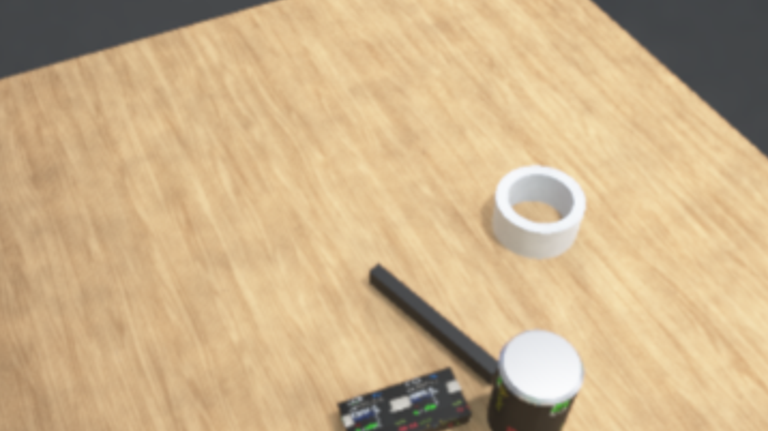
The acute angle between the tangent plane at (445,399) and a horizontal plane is 0°.
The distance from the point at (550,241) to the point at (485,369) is 175 millimeters.
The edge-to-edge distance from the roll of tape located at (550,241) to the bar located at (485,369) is 131 millimeters.
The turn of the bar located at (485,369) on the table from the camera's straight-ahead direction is 44°.
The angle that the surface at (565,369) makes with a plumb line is 90°.
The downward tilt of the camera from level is 50°.
